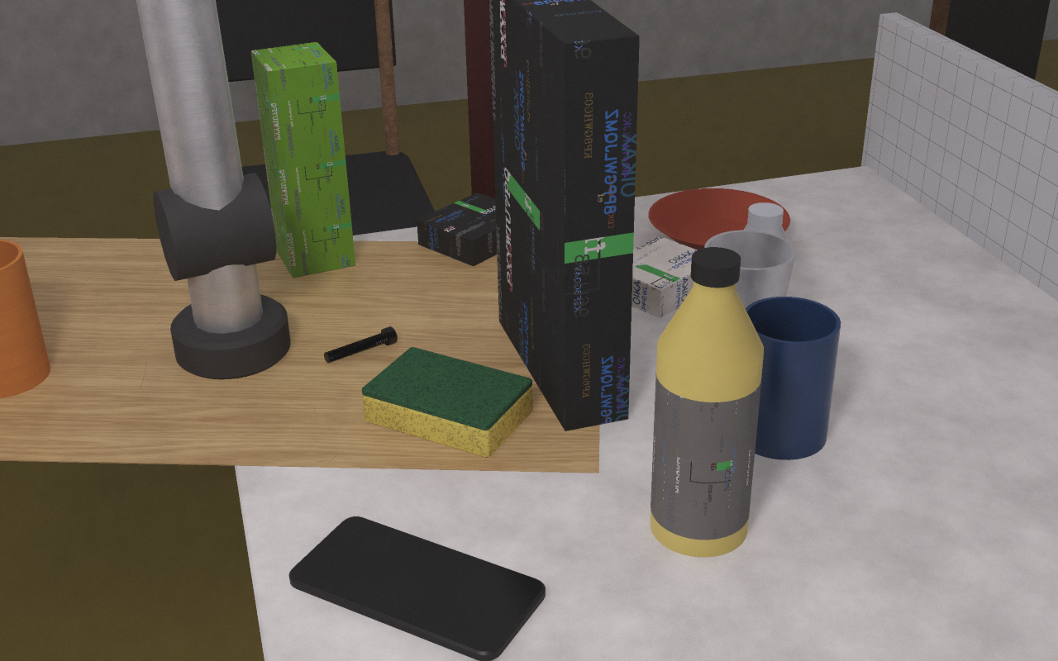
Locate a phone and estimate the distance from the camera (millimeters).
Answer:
(420, 587), 807 millimeters

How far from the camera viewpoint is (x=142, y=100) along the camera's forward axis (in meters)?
3.936

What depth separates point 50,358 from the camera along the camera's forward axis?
1082mm

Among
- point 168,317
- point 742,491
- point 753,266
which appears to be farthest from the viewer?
point 168,317

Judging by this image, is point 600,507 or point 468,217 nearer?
point 600,507

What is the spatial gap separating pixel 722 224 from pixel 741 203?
35 millimetres

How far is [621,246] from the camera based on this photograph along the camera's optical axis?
35.71 inches

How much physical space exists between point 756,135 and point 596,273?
10.104 ft

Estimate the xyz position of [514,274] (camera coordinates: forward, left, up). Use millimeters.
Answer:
(1043, 12, 47)

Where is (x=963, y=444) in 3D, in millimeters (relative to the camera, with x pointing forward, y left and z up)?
(951, -330, -86)

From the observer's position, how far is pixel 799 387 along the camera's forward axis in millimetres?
905

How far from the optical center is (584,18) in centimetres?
86.9

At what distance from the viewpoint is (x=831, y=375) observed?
0.916 m

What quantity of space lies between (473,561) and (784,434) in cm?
25.8

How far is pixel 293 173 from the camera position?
45.56 inches

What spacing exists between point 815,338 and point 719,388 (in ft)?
0.668

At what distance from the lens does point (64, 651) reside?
1.969 m

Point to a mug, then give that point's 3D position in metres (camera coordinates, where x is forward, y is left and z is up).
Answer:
(794, 375), at (0.900, -0.191, -0.032)
